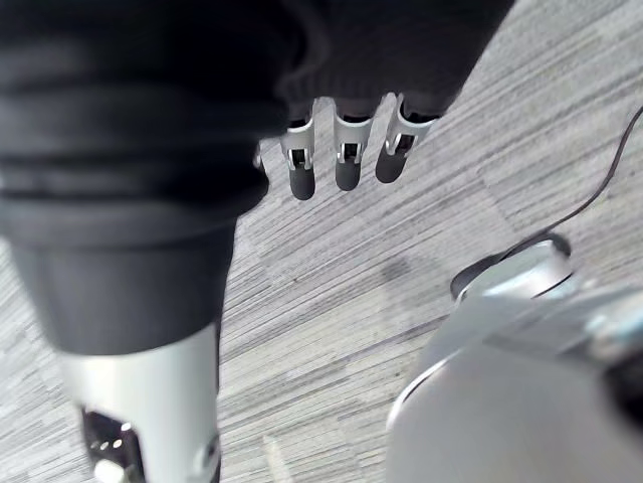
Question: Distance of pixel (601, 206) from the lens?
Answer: About 0.488 m from the camera.

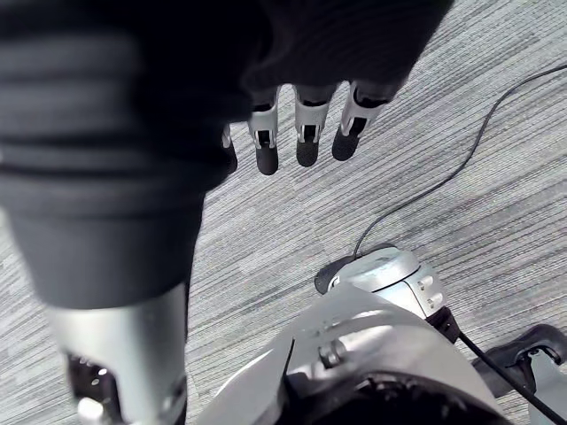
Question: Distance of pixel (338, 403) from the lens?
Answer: About 0.097 m from the camera.

